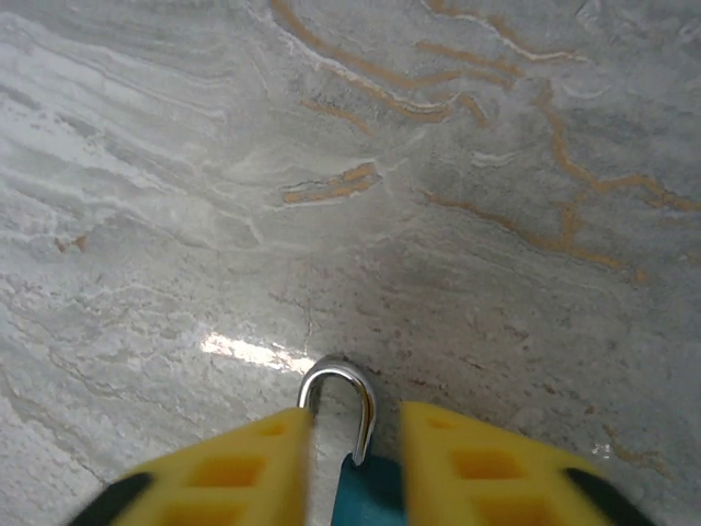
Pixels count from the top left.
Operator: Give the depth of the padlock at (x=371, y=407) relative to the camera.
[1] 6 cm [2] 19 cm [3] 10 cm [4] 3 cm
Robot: 3
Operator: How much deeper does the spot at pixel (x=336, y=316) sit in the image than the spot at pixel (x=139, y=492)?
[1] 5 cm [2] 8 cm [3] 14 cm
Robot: 1
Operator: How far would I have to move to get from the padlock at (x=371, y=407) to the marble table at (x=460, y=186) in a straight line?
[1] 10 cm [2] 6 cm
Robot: 2
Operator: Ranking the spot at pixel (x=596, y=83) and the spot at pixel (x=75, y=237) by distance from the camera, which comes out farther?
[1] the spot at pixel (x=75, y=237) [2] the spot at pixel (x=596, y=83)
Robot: 1
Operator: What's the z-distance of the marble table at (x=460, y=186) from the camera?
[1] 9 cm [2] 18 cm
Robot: 1
